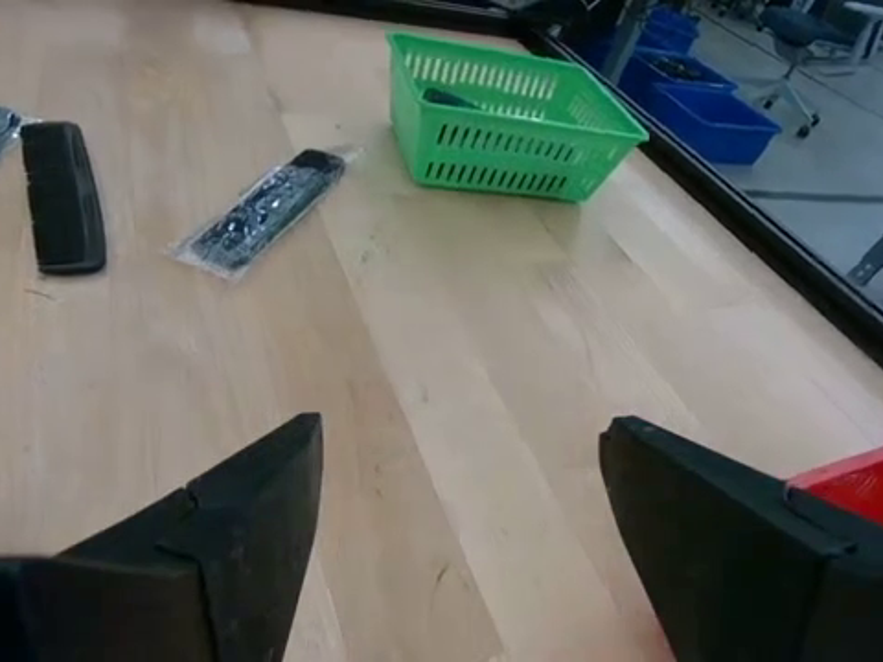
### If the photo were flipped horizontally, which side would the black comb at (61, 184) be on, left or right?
right

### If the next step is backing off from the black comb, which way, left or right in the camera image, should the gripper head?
right

